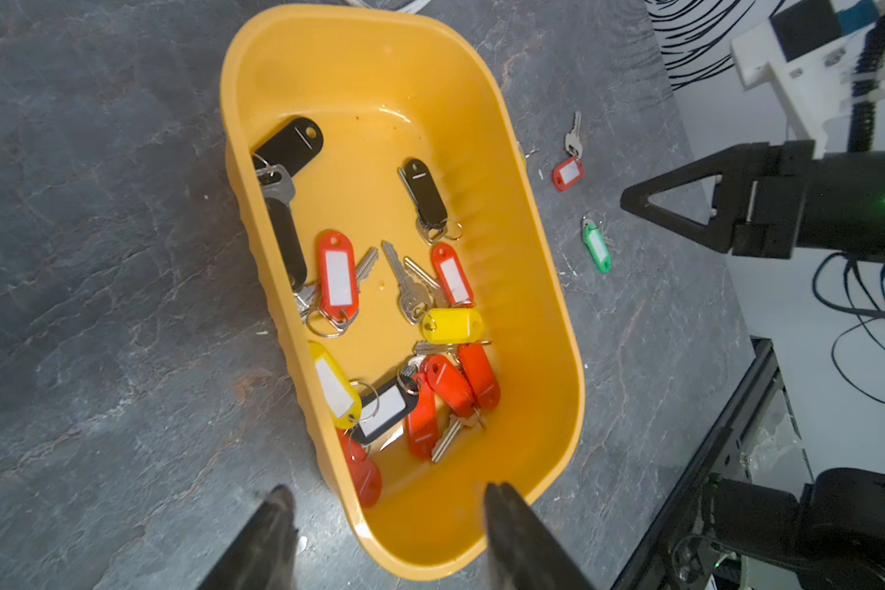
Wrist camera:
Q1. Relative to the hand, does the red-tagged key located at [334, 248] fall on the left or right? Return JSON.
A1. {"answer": "left"}

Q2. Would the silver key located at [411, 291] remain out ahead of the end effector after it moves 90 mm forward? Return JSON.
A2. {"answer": true}

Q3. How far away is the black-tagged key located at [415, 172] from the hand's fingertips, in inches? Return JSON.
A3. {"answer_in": 8.3}

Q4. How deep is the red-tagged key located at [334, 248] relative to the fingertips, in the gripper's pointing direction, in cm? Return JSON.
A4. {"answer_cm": 14.7}

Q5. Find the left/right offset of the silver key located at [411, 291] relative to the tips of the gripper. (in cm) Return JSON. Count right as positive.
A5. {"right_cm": 1.4}

